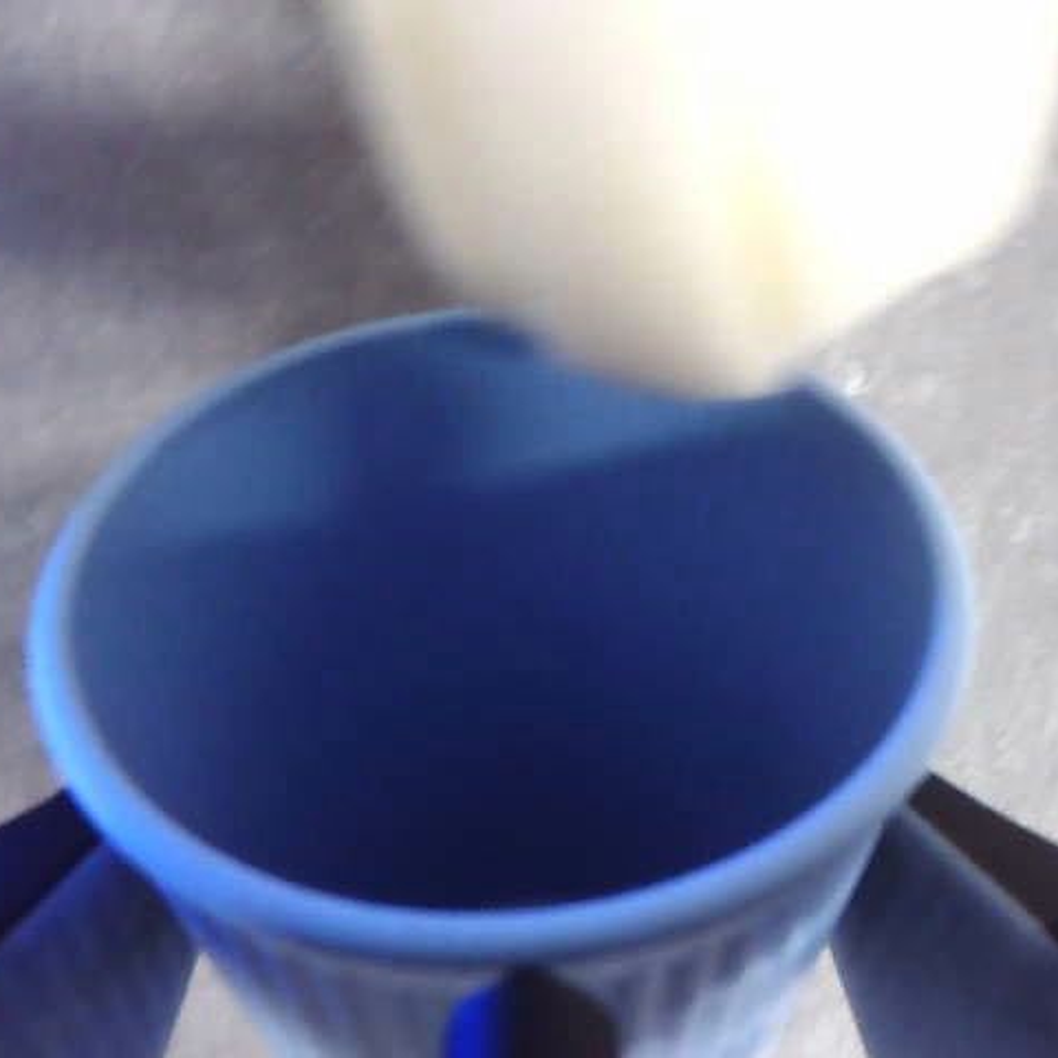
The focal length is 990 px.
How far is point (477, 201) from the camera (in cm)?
12.1
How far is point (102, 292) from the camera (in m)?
0.145
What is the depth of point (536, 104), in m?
0.108
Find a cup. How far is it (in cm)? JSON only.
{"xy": [499, 684], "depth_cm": 13.8}
